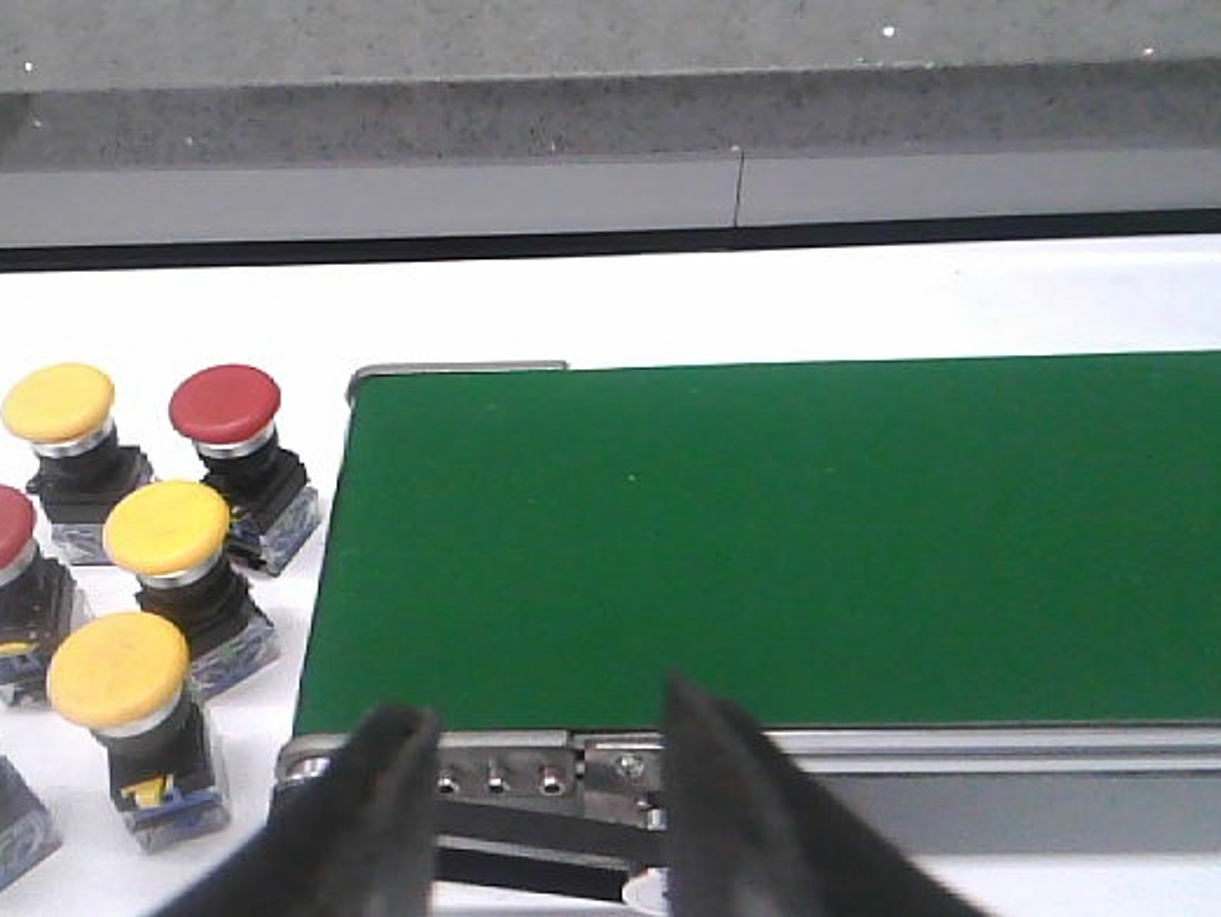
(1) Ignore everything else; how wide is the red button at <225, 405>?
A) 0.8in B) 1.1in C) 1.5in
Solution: C
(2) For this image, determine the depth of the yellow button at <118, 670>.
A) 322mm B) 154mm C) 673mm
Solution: A
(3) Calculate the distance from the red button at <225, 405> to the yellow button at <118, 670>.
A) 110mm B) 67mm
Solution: A
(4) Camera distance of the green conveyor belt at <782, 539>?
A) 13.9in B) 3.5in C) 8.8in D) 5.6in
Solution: A
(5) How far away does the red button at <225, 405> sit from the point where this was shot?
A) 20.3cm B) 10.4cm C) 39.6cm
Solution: C
